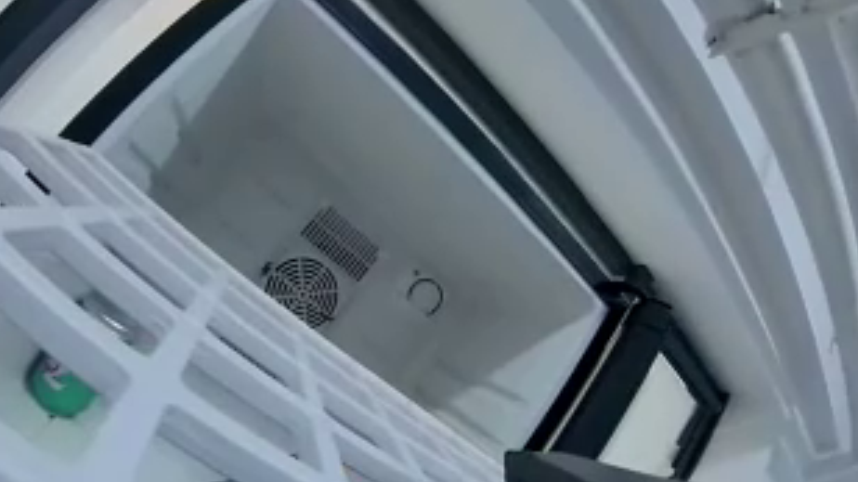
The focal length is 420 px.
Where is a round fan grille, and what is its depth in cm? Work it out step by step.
Location: (299, 282)
Opposite edges: (276, 263), (335, 310)
Size in pixels = √((335 - 276)² + (310 - 263)²) = 75 px
Actual size ≈ 8.1 cm
Depth = focal length · actual size / size in pixels = 420 · 8.1 / 75 = 45.4 cm
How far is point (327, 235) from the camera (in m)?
0.461
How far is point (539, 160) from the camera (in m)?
1.139
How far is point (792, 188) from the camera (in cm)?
86.8
